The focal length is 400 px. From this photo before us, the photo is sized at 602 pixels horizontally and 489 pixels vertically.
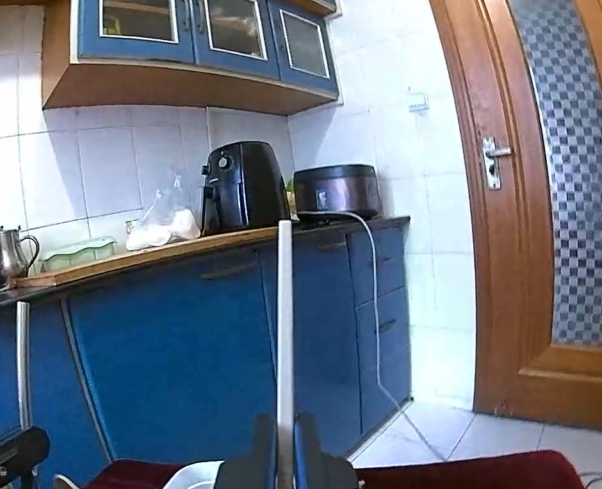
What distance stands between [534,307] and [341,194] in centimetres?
78.7

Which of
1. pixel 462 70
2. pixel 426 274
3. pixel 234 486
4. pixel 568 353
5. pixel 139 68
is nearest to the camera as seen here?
pixel 234 486

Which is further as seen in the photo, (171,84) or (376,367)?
(376,367)

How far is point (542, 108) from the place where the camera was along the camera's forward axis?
1095 mm

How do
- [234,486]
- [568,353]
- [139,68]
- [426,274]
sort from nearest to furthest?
[234,486] → [139,68] → [568,353] → [426,274]

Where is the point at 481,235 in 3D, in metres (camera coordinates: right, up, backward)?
(0.638, 0.054, -1.292)

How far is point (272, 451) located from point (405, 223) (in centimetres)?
147.3

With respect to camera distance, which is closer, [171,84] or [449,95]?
[171,84]

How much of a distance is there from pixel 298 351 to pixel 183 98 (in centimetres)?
94.3

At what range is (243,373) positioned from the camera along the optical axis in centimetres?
86.4

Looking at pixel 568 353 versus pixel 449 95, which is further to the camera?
pixel 449 95

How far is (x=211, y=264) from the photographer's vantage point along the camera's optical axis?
32.23 inches

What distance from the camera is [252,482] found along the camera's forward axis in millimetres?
78

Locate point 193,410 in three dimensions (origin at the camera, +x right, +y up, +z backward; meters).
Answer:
(-0.227, -0.345, -0.751)

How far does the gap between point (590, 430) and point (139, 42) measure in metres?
1.93

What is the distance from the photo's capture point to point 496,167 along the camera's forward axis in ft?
4.01

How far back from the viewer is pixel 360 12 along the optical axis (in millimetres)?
1476

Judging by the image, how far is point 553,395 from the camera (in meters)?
1.13

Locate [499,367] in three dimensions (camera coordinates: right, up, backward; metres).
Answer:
(0.750, -0.425, -1.282)

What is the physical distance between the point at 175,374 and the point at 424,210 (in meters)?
1.10

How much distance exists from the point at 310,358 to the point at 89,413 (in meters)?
0.63

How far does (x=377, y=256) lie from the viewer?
1351 millimetres

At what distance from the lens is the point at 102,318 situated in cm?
62.4
